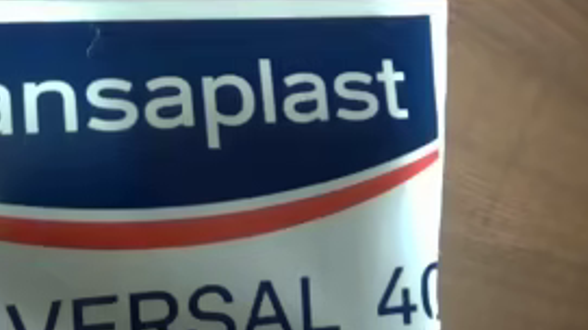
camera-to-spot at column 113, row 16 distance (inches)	2.8
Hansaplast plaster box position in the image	column 137, row 281
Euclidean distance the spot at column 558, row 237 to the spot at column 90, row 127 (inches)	18.7
